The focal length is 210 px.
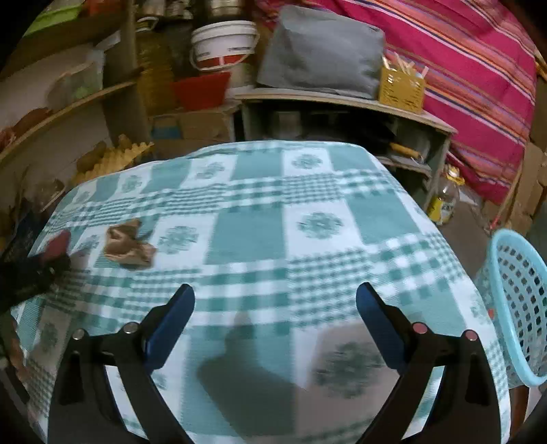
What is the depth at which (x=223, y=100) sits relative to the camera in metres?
0.664

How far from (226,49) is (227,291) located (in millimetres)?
895

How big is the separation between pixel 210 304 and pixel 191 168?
25.1 cm

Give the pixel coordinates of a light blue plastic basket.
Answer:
[516, 307]

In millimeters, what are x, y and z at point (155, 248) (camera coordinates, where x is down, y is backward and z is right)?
(27, -207, -132)

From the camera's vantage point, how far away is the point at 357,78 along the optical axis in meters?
0.538

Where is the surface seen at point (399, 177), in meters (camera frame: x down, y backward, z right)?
(-0.222, -0.854, 0.592)

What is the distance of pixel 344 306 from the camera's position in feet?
0.501

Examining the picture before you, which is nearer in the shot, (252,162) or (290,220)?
(290,220)

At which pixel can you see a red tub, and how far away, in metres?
[200, 91], 0.582 metres

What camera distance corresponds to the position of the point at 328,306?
15.5cm

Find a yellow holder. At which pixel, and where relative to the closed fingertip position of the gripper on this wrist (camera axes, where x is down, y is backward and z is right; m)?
[402, 89], offset (-0.466, -0.344, 0.405)

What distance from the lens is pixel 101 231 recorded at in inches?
9.13

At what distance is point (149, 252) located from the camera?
197 mm

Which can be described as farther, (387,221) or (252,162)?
(252,162)

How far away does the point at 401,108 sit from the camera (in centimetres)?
51.4

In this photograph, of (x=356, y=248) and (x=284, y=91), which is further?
(x=284, y=91)

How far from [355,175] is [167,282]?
0.285 m

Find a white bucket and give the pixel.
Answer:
(224, 44)

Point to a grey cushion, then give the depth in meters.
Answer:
(325, 51), 0.510 meters

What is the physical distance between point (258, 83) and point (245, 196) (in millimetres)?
783

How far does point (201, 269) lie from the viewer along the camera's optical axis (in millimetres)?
187
